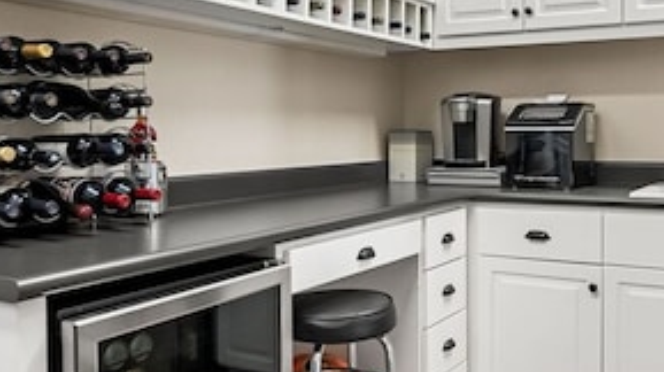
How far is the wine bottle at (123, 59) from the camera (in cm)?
181.0
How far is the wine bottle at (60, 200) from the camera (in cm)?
170.6
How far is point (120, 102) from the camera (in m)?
1.826
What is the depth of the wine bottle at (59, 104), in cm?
172.2
